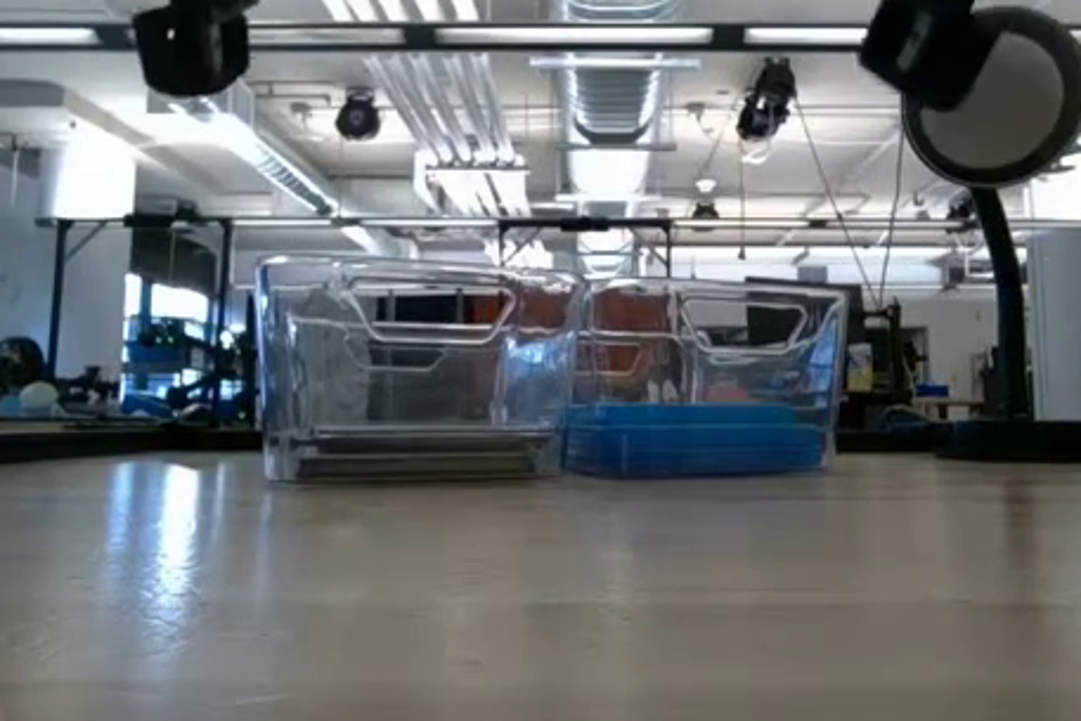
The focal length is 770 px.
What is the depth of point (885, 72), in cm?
35.3
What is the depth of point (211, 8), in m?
0.380
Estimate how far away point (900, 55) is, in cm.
36.8
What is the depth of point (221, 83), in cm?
42.6
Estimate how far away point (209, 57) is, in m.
0.419
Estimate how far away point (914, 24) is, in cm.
36.2
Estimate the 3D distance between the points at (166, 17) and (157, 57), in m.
0.021
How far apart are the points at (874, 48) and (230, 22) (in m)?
0.348
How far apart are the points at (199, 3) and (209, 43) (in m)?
0.031
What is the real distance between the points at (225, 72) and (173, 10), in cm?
3.9
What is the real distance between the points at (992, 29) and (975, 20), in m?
0.009
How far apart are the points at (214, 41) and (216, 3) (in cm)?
4.5
